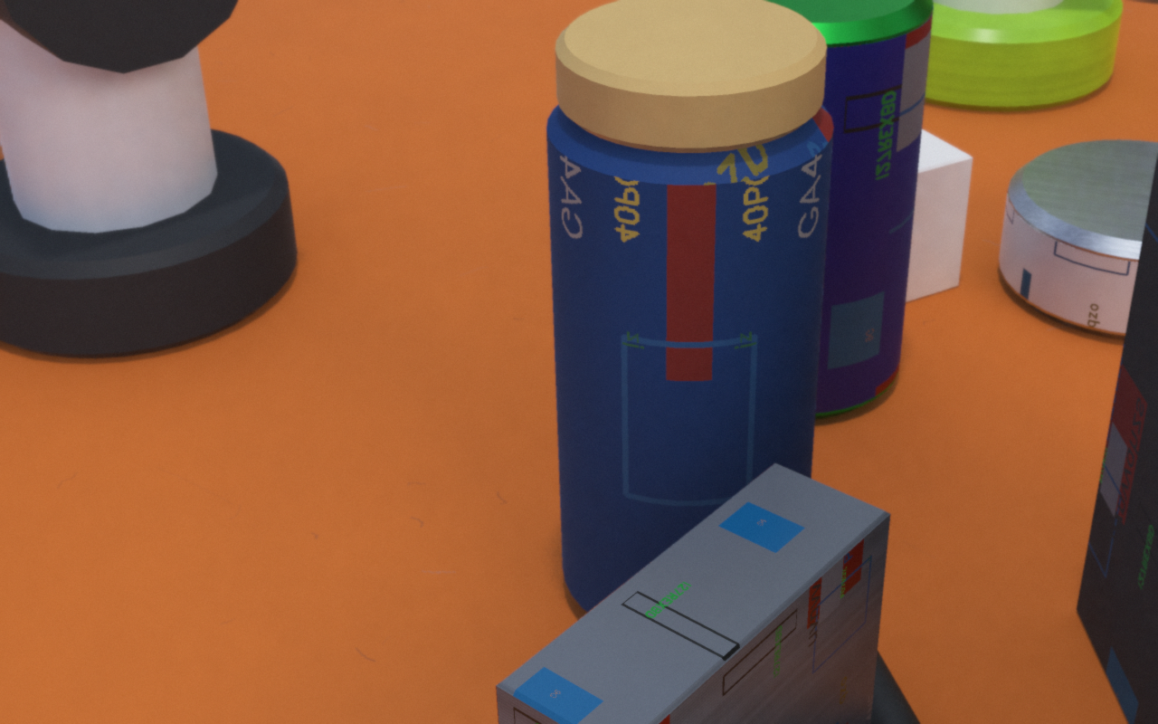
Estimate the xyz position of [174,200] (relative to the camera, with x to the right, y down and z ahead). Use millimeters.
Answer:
(-130, -52, 524)

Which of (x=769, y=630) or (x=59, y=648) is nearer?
(x=769, y=630)

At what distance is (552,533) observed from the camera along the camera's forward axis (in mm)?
437

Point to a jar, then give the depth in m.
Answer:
[681, 268], 0.335 m

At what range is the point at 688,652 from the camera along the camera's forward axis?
283mm

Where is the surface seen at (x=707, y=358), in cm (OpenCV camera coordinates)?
(2.7, -0.1, 34.7)

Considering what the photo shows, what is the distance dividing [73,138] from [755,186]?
259 mm

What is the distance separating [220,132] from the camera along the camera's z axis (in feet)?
1.91

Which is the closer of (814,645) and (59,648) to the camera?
(814,645)

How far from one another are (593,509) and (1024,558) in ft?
0.40

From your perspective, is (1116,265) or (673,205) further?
(1116,265)

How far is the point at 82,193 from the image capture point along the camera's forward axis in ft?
1.67

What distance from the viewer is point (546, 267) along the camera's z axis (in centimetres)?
56.4

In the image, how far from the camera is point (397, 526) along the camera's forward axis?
44.1cm

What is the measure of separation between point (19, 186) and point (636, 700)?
0.33m

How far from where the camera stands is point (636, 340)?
0.35 m

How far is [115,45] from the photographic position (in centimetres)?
47.4

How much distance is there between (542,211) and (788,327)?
0.26 meters
